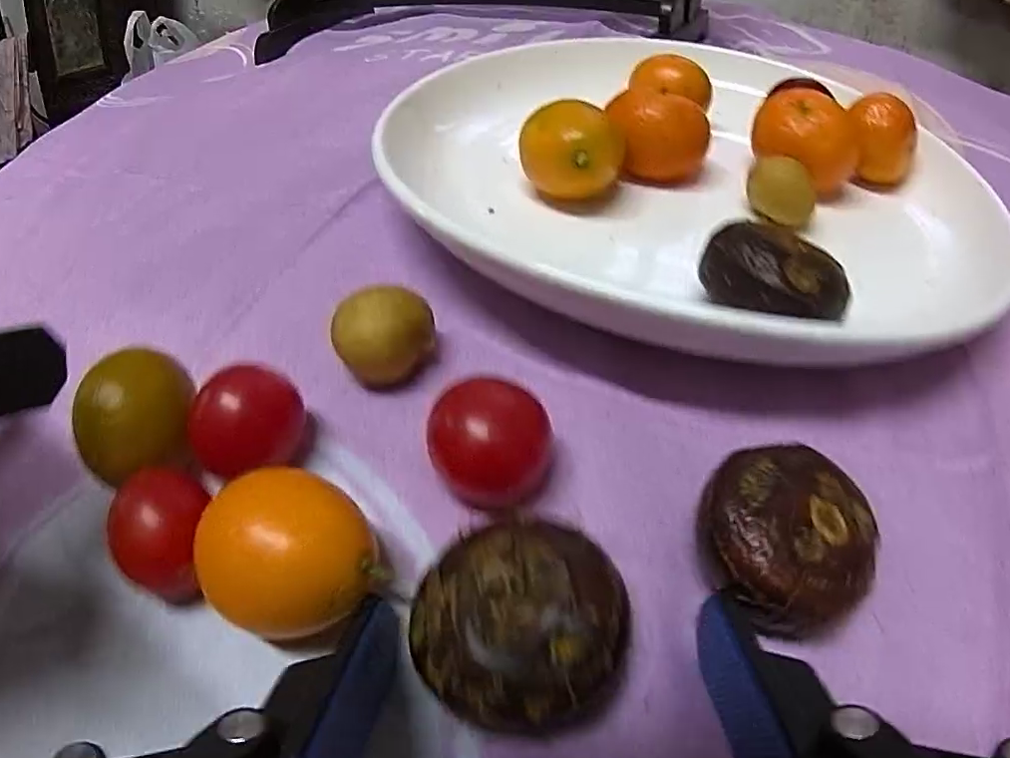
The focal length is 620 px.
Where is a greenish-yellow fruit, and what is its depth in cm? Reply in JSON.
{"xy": [132, 414], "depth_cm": 12.3}
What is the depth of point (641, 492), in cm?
14.3
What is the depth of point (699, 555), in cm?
12.2
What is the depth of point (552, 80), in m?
0.271
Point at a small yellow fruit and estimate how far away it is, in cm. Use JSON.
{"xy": [381, 334], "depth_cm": 15.0}
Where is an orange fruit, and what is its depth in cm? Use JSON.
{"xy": [281, 552], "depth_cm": 10.0}
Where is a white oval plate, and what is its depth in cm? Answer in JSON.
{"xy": [461, 197], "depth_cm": 21.1}
